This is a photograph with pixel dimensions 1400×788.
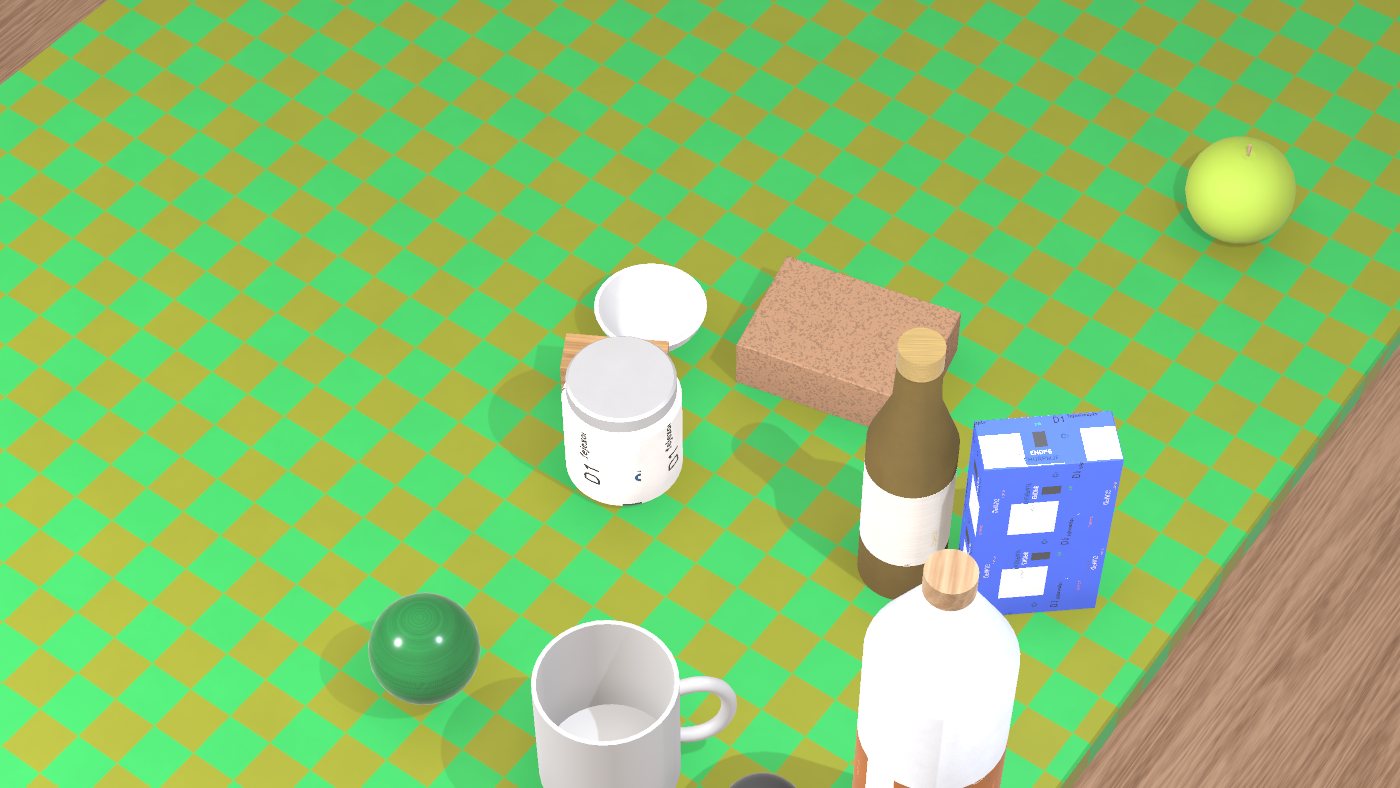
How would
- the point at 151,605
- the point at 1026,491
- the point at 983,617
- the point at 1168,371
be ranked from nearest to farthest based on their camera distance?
the point at 983,617 < the point at 1026,491 < the point at 151,605 < the point at 1168,371

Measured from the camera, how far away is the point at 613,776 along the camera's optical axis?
5.429ft

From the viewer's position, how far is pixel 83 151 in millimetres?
2077

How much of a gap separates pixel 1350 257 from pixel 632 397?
57.8 cm

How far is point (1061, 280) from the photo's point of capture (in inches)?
78.34

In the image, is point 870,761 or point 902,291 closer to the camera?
point 870,761

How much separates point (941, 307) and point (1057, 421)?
240mm

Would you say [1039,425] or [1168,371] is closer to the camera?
[1039,425]

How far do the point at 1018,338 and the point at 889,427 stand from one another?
29.1 centimetres

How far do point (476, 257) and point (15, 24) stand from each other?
1391 millimetres

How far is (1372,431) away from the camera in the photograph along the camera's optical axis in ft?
9.178

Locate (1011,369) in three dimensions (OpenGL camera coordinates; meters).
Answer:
(0.225, 0.018, -1.936)

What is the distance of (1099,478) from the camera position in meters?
1.691

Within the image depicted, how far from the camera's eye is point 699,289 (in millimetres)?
1949

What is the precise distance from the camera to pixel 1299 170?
2060mm

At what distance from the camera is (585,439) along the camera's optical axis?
5.931 feet

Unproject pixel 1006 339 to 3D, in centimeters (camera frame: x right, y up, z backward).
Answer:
(22.3, 4.0, -195.4)
